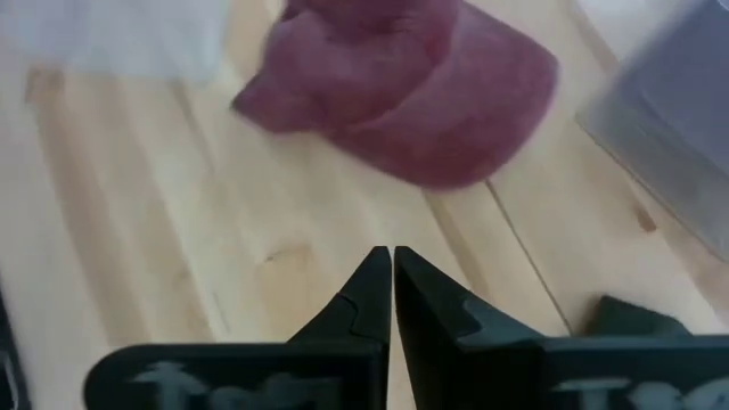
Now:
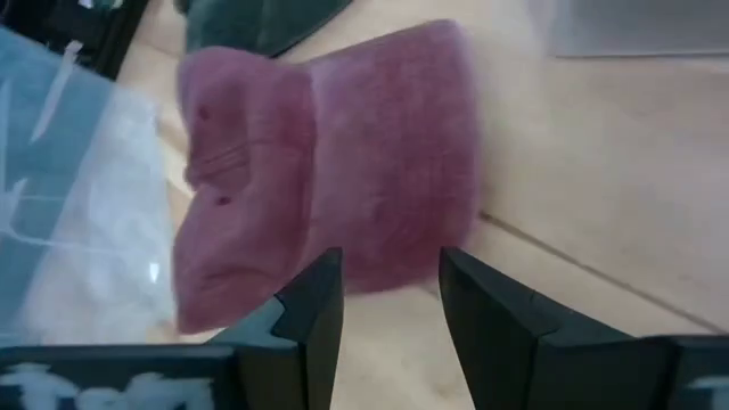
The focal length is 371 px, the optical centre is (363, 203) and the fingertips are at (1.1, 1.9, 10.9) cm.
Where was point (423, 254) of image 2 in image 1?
[444, 174]
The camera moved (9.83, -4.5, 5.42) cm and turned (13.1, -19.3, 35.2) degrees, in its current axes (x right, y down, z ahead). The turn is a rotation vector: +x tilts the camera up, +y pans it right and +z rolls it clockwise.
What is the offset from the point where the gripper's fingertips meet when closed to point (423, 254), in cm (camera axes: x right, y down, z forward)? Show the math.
Same point in image 1: (444, 174)
Lens distortion: small
With the camera's turn undone = (444, 174) rotated by (-13.1, 19.3, -35.2) degrees = (571, 169)
Disparity in x = 571 - 423 = 148 px
Pixels from centre = 571 - 363 = 208 px
Depth = (focal length * move right - pixels from centre * move ahead) / disparity = (371 * 9.83 - 208 * 5.42) / 148 = (3646.93 - 1127.36) / 148 = 2519.57 / 148 = 17.0 cm
Right of the camera = (x - centre x) * depth / focal length = (423 - 363) * 17.0 / 371 = 2.7 cm
Down from the camera = (y - centre y) * depth / focal length = (254 - 203) * 17.0 / 371 = 2.3 cm
From the fingertips = (right, down, depth) - fingertips = (2.7, 2.3, 17.0) - (1.1, 1.9, 10.9) = (1.6, 0.4, 6.1) cm
Would the fingertips close on that exact spot? no
